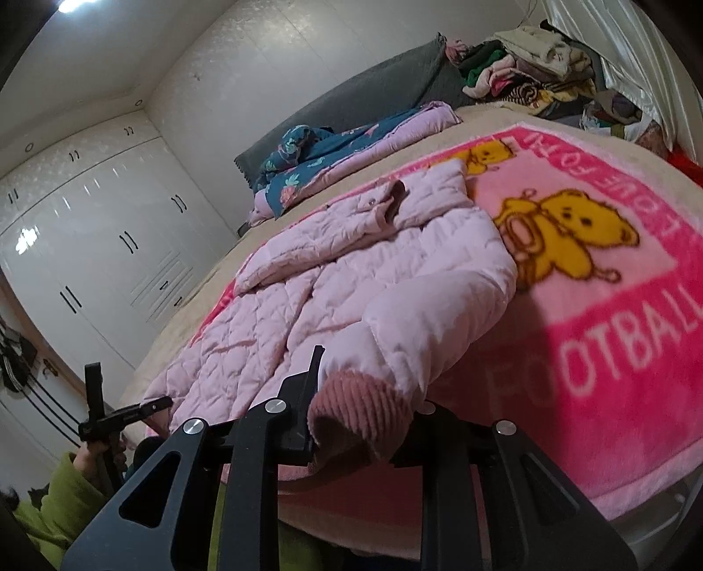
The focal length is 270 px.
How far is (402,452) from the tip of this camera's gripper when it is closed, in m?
0.068

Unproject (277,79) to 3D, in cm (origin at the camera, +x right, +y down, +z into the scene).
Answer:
(-68.2, -194.1, 187.7)

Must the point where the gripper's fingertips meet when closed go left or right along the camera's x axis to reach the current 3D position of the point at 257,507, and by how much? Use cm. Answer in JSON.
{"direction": "left", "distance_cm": 2.0}

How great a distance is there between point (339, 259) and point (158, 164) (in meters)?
3.147

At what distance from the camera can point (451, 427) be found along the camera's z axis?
66mm

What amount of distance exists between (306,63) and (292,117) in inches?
22.19

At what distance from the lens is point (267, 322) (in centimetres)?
41.3

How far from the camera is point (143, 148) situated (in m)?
2.079

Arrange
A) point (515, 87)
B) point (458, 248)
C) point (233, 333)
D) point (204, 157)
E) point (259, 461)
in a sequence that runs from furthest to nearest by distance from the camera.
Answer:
point (204, 157), point (515, 87), point (233, 333), point (458, 248), point (259, 461)

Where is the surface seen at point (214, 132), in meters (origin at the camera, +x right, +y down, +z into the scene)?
(-1.464, -1.675, 2.271)

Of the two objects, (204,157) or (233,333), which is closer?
(233,333)

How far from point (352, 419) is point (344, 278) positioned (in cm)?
31.7

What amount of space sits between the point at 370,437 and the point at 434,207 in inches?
14.18

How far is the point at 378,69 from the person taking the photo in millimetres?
1648

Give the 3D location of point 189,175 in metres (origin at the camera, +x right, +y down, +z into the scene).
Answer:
(-1.958, -1.364, 2.640)

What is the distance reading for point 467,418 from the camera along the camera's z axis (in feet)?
0.556

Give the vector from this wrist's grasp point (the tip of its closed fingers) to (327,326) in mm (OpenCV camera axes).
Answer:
(-28, 9, 187)

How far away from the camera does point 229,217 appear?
115.20 inches

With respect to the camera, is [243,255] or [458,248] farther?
[243,255]

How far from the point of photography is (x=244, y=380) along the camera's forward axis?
32.9 centimetres

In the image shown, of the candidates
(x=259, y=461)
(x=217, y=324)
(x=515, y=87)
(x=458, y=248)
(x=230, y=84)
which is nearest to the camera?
(x=259, y=461)

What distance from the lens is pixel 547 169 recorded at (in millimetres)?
341

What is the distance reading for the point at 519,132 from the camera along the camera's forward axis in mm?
524

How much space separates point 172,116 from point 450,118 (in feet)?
9.962

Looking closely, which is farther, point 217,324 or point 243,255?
point 243,255

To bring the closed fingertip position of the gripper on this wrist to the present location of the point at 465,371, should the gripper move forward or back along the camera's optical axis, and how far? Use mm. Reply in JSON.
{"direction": "forward", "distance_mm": 71}

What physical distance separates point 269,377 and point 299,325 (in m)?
0.078
